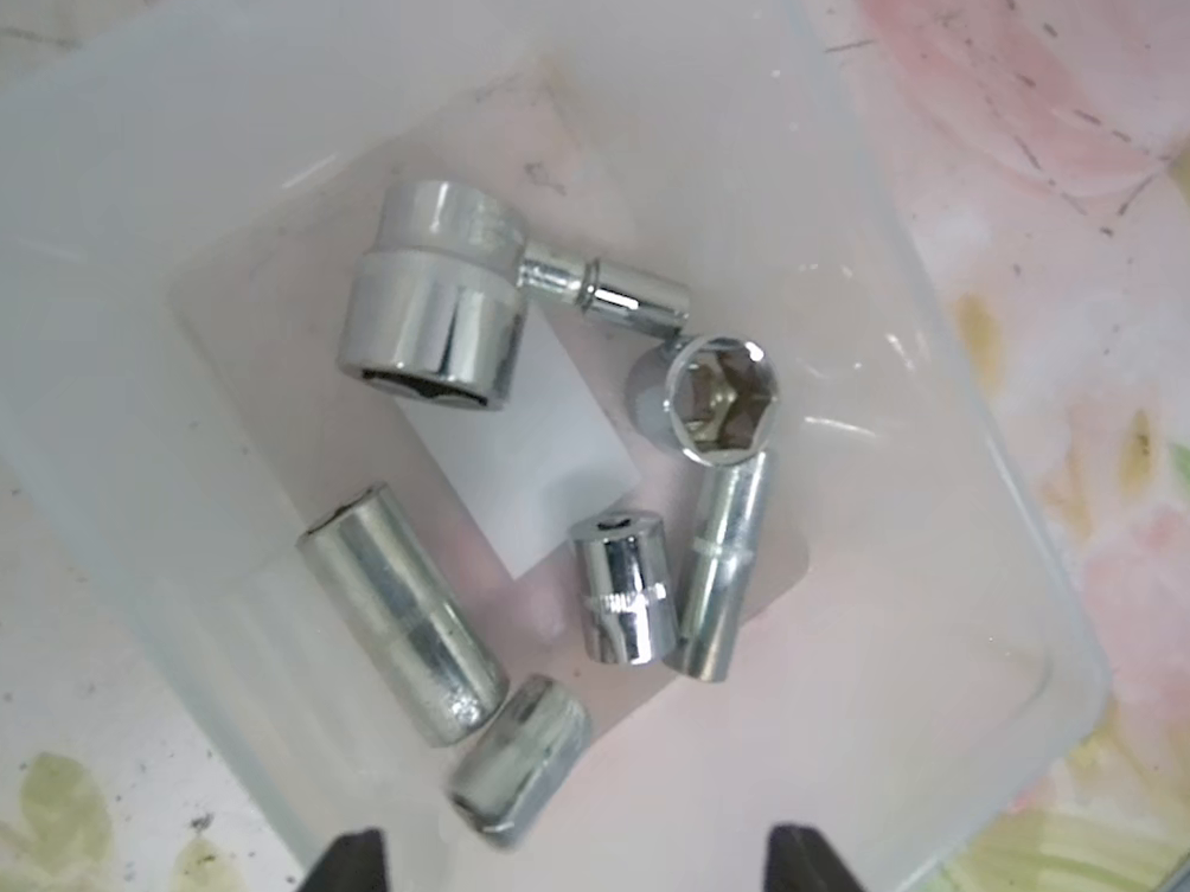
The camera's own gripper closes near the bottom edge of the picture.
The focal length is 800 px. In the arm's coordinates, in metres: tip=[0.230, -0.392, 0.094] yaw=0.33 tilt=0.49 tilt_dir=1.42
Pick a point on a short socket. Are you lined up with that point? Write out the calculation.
Short socket: pixel (618, 545)
Spot straight below the gripper: (497, 691)
Gap right in the picture ≈ 0.024 m
Gap up in the picture ≈ 0.027 m
Picture right, in the arm's axes = (cos(yaw), sin(yaw)) = (cos(0.33), sin(0.33)) = (0.946, 0.324)
Picture up, in the arm's axes = (-sin(yaw), cos(yaw)) = (-0.324, 0.946)
Move = gap right × picture right + gap up × picture up = 0.024 × (0.946, 0.324) + 0.027 × (-0.324, 0.946) = (0.014, 0.033) m
Goal = tip + move = (0.230, -0.392) + (0.014, 0.033) = (0.244, -0.359) m
Length of the move = √(0.014² + 0.033²) = 0.036 m
Lined up (within 0.02 m)? 0.036 ≥ 0.02, so no
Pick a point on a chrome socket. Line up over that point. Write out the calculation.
Chrome socket: pixel (531, 748)
Spot straight below the gripper: (497, 691)
Gap right in the picture ≈ 0.006 m
Gap up in the picture ≈ -0.010 m
Picture right, in the arm's axes = (cos(yaw), sin(yaw)) = (cos(0.33), sin(0.33)) = (0.946, 0.324)
Picture up, in the arm's axes = (-sin(yaw), cos(yaw)) = (-0.324, 0.946)
Move = gap right × picture right + gap up × picture up = 0.006 × (0.946, 0.324) + (-0.010) × (-0.324, 0.946) = (0.009, -0.008) m
Goal = tip + move = (0.230, -0.392) + (0.009, -0.008) = (0.239, -0.400) m
Length of the move = √(0.009² + (-0.008)²) = 0.012 m
Lined up to begin with (within 0.02 m)? 0.012 < 0.02, so yes
